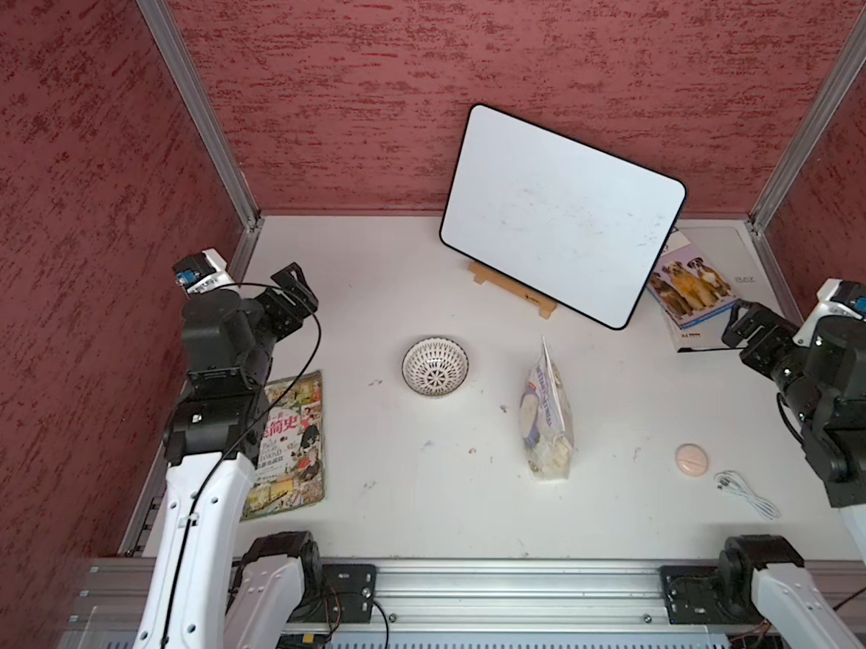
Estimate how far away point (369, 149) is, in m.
1.12
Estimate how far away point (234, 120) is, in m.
1.08
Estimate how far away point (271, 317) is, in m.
0.65
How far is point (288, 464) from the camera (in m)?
0.87
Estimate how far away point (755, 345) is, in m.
0.63
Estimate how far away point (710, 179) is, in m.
1.19
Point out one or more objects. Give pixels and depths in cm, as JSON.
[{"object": "pink round puff", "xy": [692, 460], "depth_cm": 86.5}]
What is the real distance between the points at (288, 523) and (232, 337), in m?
0.43
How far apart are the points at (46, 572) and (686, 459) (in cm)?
91.6
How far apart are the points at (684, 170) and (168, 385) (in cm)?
111.6
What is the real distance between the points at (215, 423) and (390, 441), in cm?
43.8
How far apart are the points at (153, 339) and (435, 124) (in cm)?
64.5
